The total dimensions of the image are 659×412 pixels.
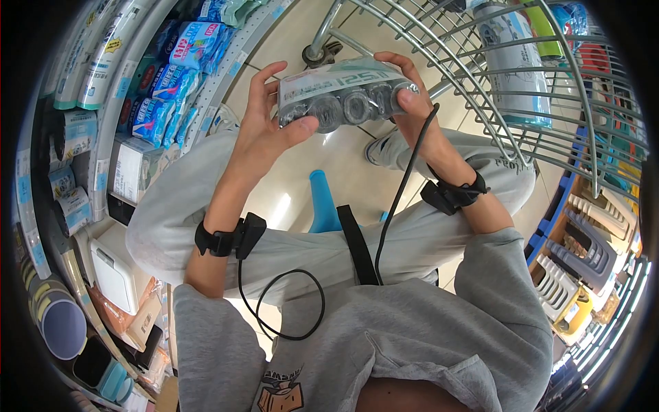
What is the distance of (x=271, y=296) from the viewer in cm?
36.6

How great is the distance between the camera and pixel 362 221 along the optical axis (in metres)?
0.826

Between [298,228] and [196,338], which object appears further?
[298,228]

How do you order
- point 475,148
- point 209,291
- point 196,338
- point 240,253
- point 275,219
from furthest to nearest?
1. point 275,219
2. point 475,148
3. point 240,253
4. point 209,291
5. point 196,338

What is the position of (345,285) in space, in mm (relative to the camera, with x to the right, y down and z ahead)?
(21, 145, 379)

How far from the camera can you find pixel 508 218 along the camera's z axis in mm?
271

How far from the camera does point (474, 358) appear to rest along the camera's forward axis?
11.3cm

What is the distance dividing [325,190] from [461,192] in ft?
1.436

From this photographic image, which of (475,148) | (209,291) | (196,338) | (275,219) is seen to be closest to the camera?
(196,338)

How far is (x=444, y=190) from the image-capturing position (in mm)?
306

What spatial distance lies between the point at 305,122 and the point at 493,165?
1.153ft

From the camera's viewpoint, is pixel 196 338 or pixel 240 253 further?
pixel 240 253

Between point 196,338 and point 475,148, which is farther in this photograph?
point 475,148

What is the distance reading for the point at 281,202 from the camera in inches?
29.79

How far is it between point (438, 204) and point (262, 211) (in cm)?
62.4

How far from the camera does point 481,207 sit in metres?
0.264

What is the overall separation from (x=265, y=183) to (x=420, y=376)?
2.360 feet

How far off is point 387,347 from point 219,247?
0.761ft

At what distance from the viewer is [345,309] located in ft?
0.887

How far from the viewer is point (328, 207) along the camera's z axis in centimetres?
58.8

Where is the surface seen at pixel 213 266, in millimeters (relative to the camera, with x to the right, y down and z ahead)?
(-160, 77, 239)

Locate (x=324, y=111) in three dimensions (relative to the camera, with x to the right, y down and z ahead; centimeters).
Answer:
(-0.9, -8.7, 17.7)
